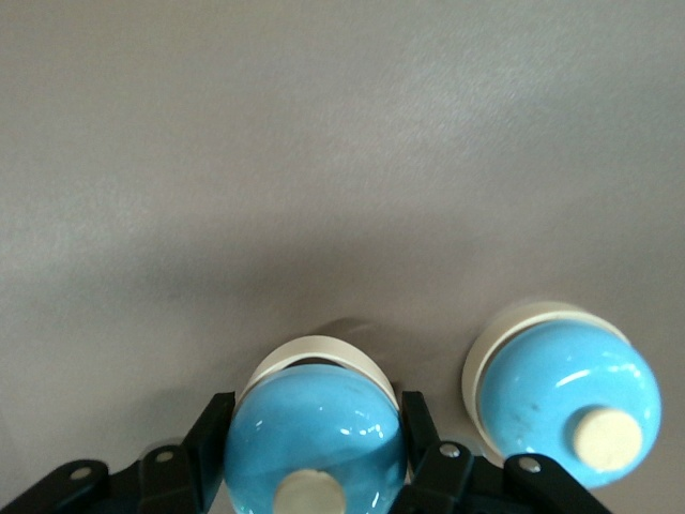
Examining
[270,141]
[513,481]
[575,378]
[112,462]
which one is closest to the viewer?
[513,481]

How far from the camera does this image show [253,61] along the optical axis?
148mm

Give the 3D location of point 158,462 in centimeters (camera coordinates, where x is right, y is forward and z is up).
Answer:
(-4.9, 10.9, -5.4)

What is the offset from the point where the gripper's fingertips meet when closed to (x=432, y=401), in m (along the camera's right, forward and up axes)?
(0.046, 0.003, 0.002)

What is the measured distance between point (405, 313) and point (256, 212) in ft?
0.226

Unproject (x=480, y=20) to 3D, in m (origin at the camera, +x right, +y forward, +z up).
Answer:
(0.047, 0.144, 0.083)

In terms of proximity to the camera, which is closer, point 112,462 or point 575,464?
point 575,464

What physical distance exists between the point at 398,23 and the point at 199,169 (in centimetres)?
8.9

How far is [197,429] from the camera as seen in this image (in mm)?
128

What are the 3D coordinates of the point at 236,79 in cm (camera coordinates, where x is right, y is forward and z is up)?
(-3.9, 14.9, 6.5)

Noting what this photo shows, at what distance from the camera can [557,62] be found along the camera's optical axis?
5.73 inches

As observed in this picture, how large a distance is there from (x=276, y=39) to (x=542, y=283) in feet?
0.438

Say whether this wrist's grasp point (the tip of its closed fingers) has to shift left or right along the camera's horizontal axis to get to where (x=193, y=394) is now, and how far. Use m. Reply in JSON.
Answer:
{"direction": "left", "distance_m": 0.051}

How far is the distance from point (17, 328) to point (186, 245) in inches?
3.13

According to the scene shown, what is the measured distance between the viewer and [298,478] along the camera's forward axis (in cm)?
10.8

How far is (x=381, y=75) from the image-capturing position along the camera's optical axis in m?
0.148

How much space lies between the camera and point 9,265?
162 mm

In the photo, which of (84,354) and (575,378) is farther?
(84,354)

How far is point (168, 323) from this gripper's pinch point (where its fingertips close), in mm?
68

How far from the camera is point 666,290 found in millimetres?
158

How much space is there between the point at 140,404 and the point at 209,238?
0.076 metres

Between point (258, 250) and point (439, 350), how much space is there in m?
0.081

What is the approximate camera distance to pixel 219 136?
152mm

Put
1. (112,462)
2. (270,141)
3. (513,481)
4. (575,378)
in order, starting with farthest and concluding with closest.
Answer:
(112,462) → (270,141) → (575,378) → (513,481)

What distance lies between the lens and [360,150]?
15.2cm

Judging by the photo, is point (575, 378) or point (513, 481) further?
point (575, 378)

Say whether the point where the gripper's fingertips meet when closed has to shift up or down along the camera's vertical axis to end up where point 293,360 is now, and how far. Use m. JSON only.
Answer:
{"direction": "up", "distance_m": 0.025}
